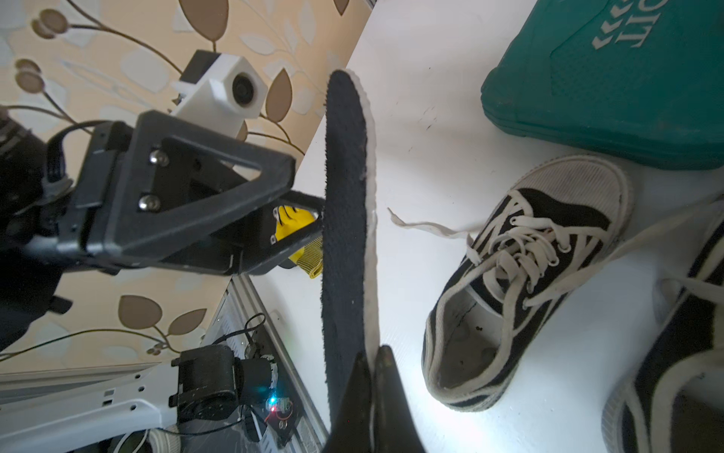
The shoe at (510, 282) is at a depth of 18.8cm.
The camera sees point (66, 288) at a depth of 50.6cm.
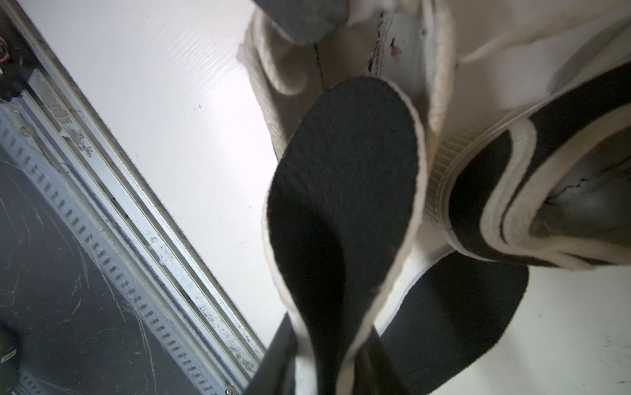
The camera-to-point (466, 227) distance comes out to 11.5cm.
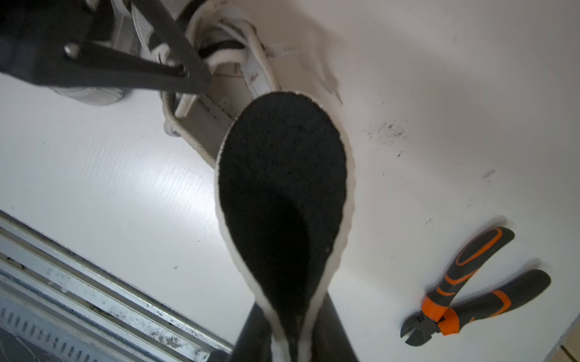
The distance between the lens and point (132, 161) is 25.5cm.
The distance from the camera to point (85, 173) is 25.9cm.
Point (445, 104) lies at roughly 23.6cm from the camera.
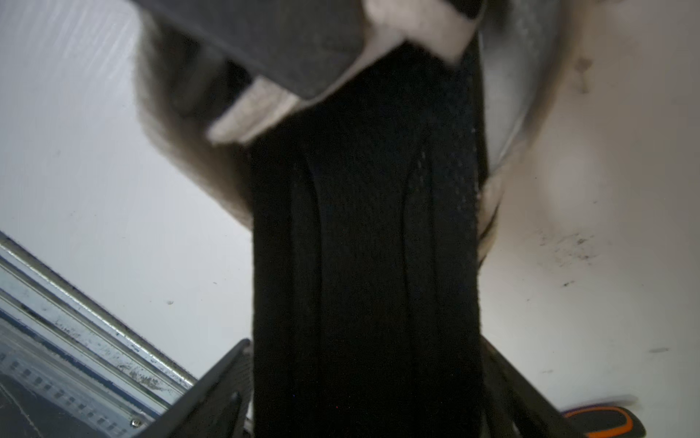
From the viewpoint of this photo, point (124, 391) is 22.2cm away.
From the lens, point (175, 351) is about 20.3cm away.
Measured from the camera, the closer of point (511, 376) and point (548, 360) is point (511, 376).
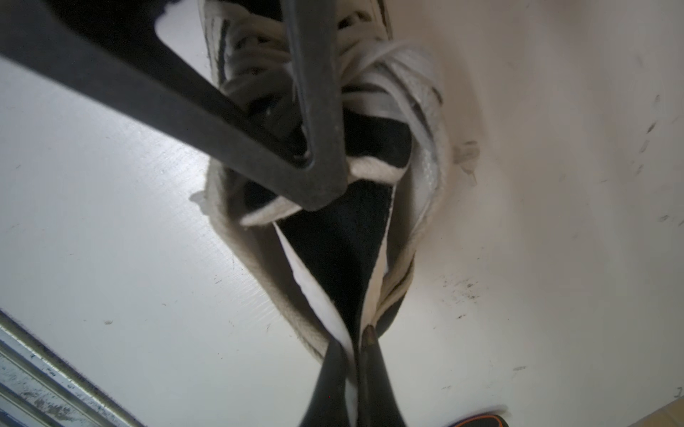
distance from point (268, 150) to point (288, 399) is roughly 24.0cm
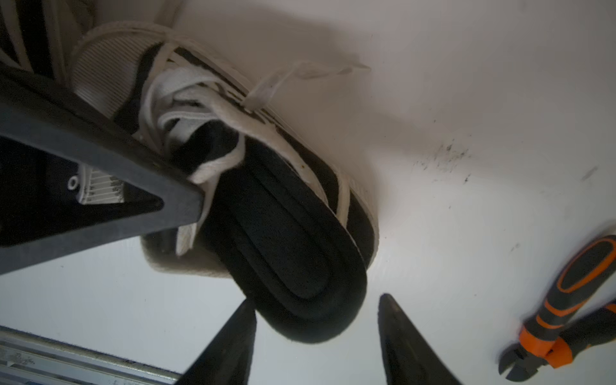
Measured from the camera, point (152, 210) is 9.5cm away.
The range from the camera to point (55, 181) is 9.4cm.
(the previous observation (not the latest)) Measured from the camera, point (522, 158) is 18.7cm away.
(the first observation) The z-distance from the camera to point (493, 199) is 28.7cm.
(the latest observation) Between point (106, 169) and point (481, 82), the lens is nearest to point (106, 169).
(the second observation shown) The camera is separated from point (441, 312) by 18.7cm.
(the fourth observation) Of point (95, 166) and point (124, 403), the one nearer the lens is point (95, 166).
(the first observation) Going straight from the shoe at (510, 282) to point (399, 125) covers 30.3cm.
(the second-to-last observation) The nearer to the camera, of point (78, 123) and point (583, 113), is point (78, 123).
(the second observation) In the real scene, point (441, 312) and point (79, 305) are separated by 43.6cm, point to point.
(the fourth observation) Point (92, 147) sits 14.6cm from the camera.
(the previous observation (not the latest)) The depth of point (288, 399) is 22.1cm.
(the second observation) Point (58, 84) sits 21.3cm from the camera.
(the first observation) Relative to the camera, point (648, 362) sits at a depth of 16.1cm.
